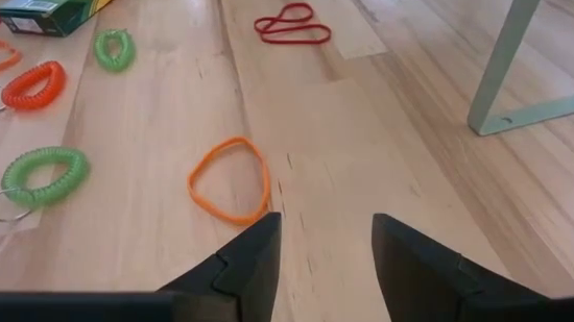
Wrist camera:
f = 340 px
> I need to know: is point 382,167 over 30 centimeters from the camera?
No
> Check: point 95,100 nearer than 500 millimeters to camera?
Yes
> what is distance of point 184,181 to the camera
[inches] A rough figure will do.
9
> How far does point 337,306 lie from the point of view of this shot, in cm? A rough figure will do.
16
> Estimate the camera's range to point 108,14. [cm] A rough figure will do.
39
